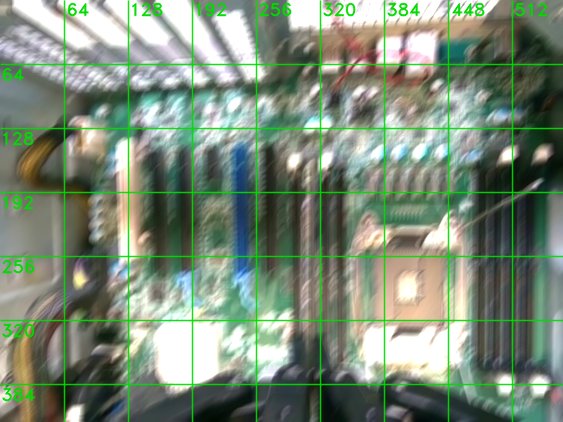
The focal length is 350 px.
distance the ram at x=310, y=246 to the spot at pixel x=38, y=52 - 198 mm
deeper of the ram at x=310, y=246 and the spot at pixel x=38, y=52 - the ram at x=310, y=246
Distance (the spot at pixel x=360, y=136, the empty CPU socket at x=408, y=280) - 106 mm
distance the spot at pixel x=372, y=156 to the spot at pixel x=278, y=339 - 147 mm
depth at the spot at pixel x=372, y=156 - 238 mm
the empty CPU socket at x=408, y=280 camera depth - 241 mm
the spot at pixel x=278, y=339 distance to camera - 253 mm
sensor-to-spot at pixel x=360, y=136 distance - 242 mm
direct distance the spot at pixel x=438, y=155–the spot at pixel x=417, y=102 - 40 mm
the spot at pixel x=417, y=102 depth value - 238 mm
